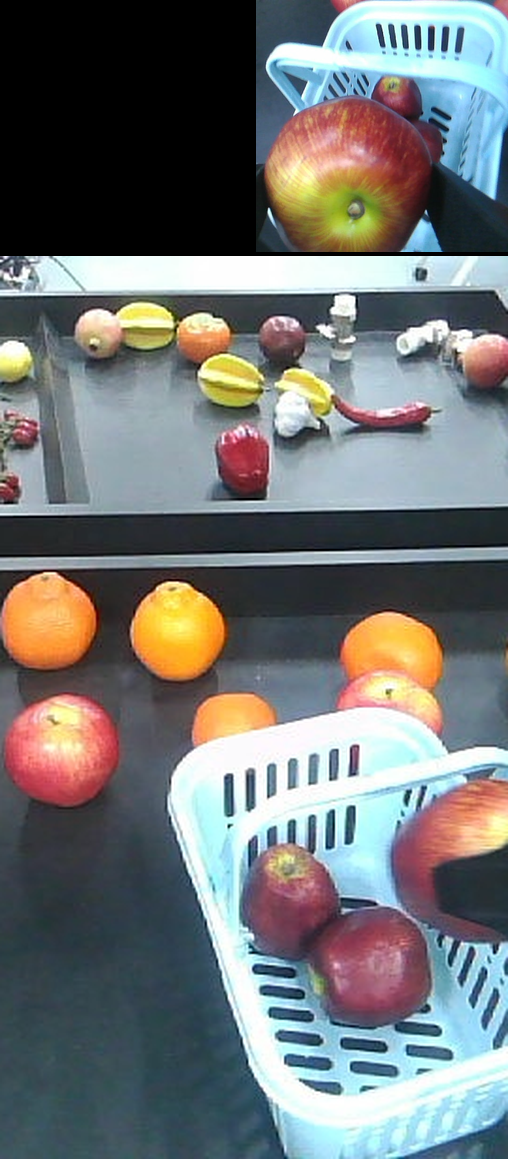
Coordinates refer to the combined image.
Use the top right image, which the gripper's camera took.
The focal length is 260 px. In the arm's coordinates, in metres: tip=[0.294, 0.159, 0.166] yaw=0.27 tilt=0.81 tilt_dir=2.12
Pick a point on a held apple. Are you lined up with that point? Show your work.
Held apple: at (349, 175)
Going straight down, the gripper lands at: (347, 183)
Gap right in the image ≈ 0.006 m
Gap up in the image ≈ -0.002 m
Image right, in the arm's axes = (cos(yaw), sin(yaw)) = (cos(0.27), sin(0.27)) = (0.964, 0.267)
Image up, in the arm's axes = (-sin(yaw), cos(yaw)) = (-0.267, 0.964)
Move = gap right × image right + gap up × image up = 0.006 × (0.964, 0.267) + (-0.002) × (-0.267, 0.964) = (0.006, 0.000) m
New position = tip + move = (0.294, 0.159) + (0.006, 0.000) = (0.300, 0.159) m
Length of the move = √(0.006² + 0.000²) = 0.006 m
Lined up (within 0.02 m)? 0.006 < 0.02, so yes
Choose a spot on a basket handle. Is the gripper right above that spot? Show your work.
Basket handle: at (391, 63)
Going straight down, the gripper lands at: (347, 183)
Gap right in the image ≈ 0.021 m
Gap up in the image ≈ 0.081 m
Image right, in the arm's axes = (cos(yaw), sin(yaw)) = (cos(0.27), sin(0.27)) = (0.964, 0.267)
Image up, in the arm's axes = (-sin(yaw), cos(yaw)) = (-0.267, 0.964)
Move = gap right × image right + gap up × image up = 0.021 × (0.964, 0.267) + 0.081 × (-0.267, 0.964) = (-0.001, 0.084) m
New position = tip + move = (0.294, 0.159) + (-0.001, 0.084) = (0.293, 0.243) m
Length of the move = √((-0.001)² + 0.084²) = 0.084 m
Lined up (within 0.02 m)? 0.084 ≥ 0.02, so no
